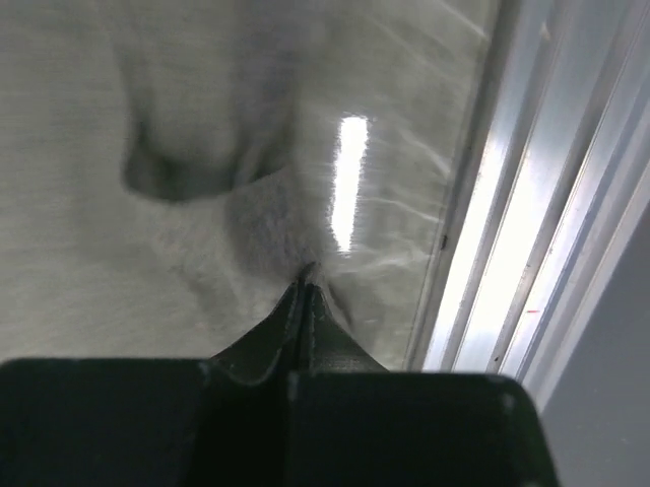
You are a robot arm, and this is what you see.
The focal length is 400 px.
Estimate how far from the lens the spot at pixel 241,161 is.
Answer:
6.0 inches
In terms of depth, which comes first from the camera: the spot at pixel 594,339 or the spot at pixel 331,235?
Answer:
The spot at pixel 331,235
Okay, how far behind the spot at pixel 342,66 does the spot at pixel 170,279 sit?
Answer:
1.3 inches
What's the straight distance from the spot at pixel 108,307 over to the spot at pixel 342,66?
Answer:
5.6 inches
Looking at this photo, what's the depth of the spot at pixel 557,142?
Answer:
6.4 inches
Give me the depth of the spot at pixel 108,307.
Answer:
6.9 inches
